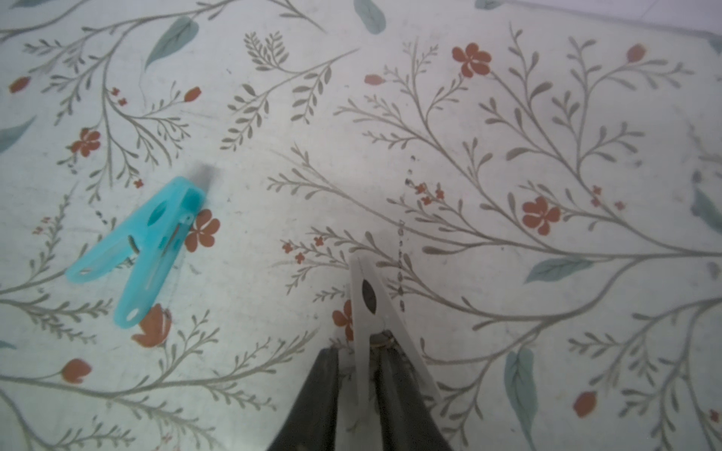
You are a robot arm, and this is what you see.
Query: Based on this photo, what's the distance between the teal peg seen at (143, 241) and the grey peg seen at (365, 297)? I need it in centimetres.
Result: 8.9
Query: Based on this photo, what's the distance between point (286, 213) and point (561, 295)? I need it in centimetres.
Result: 11.9
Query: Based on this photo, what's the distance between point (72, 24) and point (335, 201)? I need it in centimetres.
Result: 16.6
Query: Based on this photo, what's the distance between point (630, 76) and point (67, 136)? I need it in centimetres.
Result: 27.1
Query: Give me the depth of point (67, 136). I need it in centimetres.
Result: 12.0
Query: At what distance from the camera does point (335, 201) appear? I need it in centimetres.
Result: 11.2
